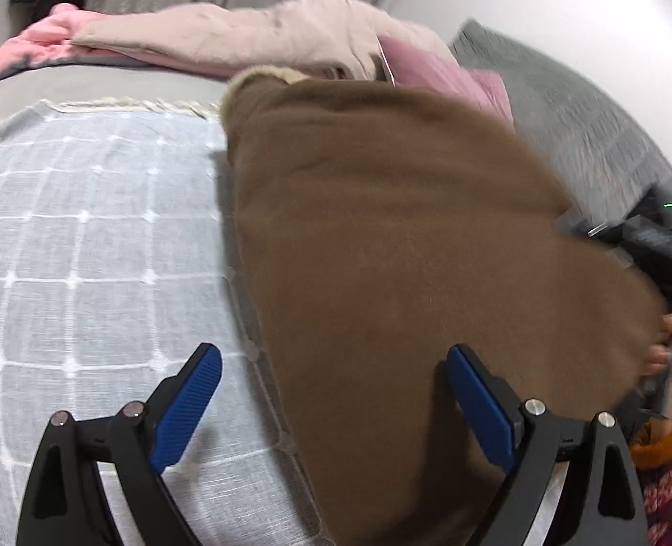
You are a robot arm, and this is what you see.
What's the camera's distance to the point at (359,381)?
11.5 cm
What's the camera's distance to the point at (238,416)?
16.8 cm
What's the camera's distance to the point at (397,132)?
16.6 cm
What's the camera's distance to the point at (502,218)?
14.3 cm
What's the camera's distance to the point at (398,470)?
9.4 cm
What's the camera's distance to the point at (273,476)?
15.1 cm
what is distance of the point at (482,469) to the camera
8.3 cm
